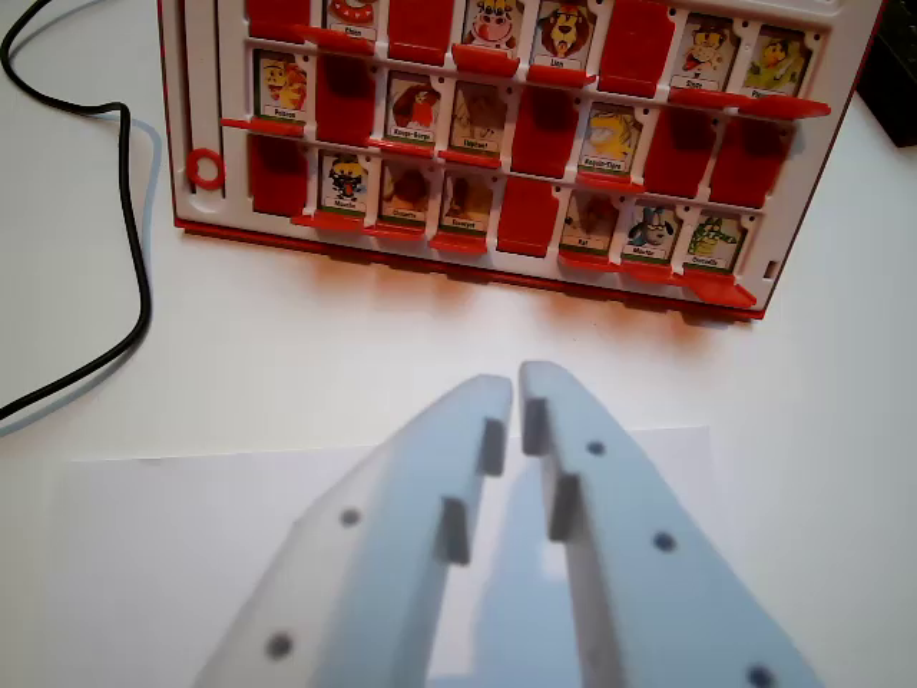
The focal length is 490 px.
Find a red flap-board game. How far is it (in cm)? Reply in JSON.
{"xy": [215, 215], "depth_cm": 26.2}
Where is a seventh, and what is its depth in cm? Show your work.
Location: (652, 232)
Edges: (646, 262), (659, 206)
Size in pixels = sqrt((659 - 646)^2 + (262 - 206)^2) = 57 px
Real size: about 2.8 cm
Depth = focal length * real size / size in pixels = 490 * 2.8 / 57 = 24.1 cm
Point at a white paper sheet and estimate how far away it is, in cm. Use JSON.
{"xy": [172, 545], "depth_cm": 20.9}
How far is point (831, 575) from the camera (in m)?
0.213
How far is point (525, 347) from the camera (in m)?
0.251
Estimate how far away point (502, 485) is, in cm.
21.7
